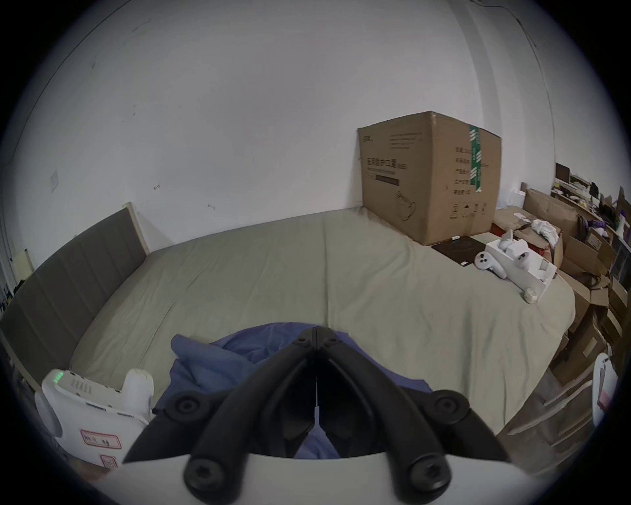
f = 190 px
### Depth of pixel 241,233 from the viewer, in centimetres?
95.5 cm.

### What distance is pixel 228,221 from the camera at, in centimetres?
104.1 cm.

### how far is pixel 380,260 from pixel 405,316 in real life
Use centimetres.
24.4 cm.

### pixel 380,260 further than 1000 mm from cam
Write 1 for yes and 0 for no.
0

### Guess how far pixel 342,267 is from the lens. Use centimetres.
57.8 cm.

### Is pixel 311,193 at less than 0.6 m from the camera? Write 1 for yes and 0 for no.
0

